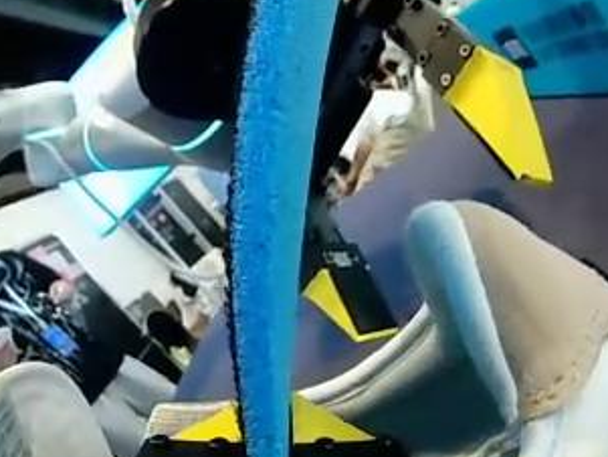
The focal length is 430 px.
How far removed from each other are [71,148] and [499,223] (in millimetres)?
574

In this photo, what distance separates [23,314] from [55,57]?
474.2cm

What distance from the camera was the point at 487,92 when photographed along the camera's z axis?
10.9cm

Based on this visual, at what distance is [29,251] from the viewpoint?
8.510 ft

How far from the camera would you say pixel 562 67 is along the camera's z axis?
1.164 feet

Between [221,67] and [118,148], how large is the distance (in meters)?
0.35

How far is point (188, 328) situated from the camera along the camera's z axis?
3808mm

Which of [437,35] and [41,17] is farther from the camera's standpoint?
[41,17]

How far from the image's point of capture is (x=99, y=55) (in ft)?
5.18

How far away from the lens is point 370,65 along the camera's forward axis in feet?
0.59

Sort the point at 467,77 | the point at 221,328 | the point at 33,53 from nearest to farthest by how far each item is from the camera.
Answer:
the point at 467,77 → the point at 221,328 → the point at 33,53

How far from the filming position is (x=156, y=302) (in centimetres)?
358.9

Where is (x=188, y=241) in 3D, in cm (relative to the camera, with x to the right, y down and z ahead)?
(-123.8, 13.9, 447.0)

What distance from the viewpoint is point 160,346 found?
299.8 cm

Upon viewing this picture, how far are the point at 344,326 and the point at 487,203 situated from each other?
0.823 ft

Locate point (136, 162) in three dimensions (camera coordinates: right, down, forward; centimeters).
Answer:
(-19.9, -7.9, 47.5)

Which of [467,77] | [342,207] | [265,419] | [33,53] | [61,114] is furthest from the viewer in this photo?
[33,53]

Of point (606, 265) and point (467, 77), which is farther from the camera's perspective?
point (606, 265)

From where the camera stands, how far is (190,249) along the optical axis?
445.8 centimetres

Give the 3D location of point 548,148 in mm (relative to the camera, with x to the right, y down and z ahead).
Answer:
(225, -74, 340)

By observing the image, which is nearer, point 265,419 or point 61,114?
point 265,419

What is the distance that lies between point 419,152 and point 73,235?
129.39 inches

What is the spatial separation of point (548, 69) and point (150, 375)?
165.0cm
